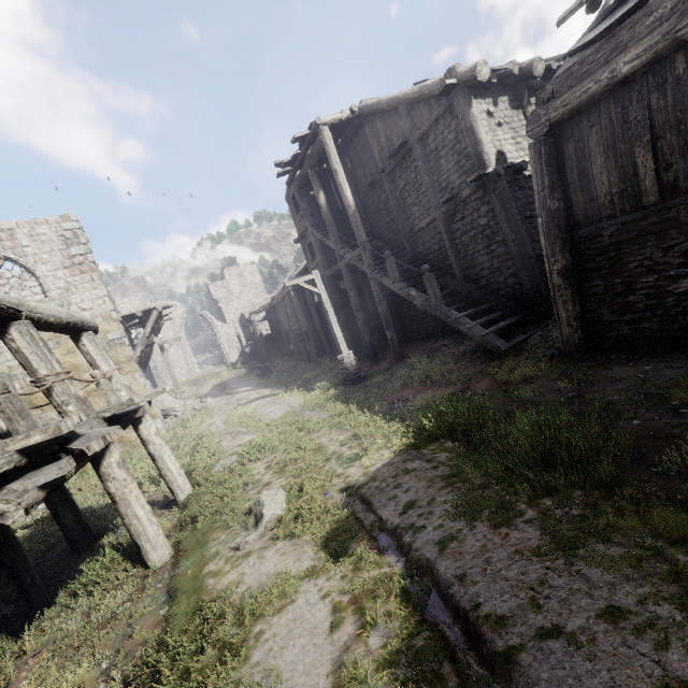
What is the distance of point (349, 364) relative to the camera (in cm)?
1398

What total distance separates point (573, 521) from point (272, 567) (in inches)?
128

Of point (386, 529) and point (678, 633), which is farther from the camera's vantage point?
point (386, 529)

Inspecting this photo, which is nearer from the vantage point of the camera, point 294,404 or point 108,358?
point 108,358

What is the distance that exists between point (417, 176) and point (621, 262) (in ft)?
29.4

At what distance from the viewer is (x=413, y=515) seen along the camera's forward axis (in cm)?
426

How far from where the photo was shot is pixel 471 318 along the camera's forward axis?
43.1 feet

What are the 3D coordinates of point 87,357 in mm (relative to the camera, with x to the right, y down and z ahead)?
(-5703, 299, 7652)

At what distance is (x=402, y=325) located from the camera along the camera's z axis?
17.6m

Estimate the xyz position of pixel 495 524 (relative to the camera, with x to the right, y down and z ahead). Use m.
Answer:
(1.57, 1.88, 3.58)

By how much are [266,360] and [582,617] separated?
101 feet

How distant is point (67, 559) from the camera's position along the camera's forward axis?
722cm

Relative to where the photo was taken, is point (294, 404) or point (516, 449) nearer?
point (516, 449)

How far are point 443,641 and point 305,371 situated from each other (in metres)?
18.6

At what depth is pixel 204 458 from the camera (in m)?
10.5

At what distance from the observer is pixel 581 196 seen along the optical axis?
6703mm

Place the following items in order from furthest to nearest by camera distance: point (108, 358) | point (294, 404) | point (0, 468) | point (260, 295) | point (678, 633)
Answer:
point (260, 295) → point (294, 404) → point (108, 358) → point (0, 468) → point (678, 633)

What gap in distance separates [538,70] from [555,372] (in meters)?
10.2

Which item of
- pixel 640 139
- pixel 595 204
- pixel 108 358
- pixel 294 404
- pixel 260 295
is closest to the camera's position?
pixel 640 139

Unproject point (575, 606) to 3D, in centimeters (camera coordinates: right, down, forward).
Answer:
(168, 191, 250)

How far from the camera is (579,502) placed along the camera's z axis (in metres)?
3.39

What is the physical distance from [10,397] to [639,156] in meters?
9.85

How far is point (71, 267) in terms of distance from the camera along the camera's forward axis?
619 inches
